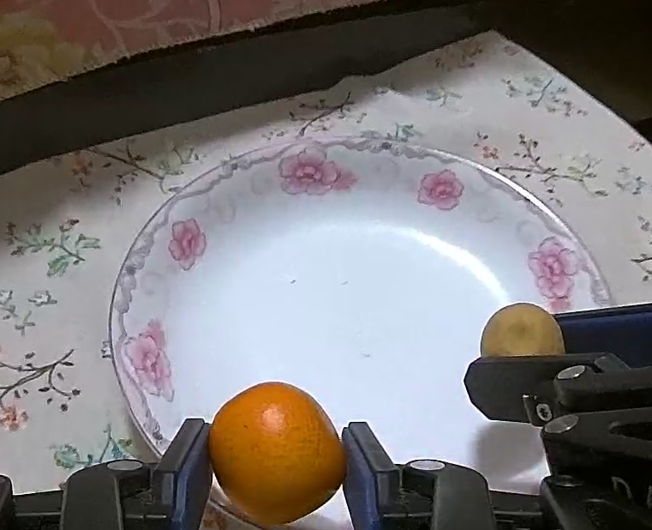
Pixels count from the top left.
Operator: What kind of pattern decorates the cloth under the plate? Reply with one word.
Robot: Floral
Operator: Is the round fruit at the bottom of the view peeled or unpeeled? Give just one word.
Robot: Unpeeled
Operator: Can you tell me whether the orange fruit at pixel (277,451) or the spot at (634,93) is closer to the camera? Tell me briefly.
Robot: Going with the orange fruit at pixel (277,451).
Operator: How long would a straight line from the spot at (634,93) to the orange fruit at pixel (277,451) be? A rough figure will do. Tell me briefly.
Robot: About 57 cm.
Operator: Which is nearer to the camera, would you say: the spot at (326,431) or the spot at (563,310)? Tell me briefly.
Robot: It's the spot at (326,431).
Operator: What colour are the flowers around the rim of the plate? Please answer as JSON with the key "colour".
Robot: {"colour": "pink"}
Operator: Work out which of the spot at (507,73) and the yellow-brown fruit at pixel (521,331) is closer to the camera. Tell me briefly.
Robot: That's the yellow-brown fruit at pixel (521,331).
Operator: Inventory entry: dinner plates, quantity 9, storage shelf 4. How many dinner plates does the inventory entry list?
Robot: The entry lists 9 dinner plates.
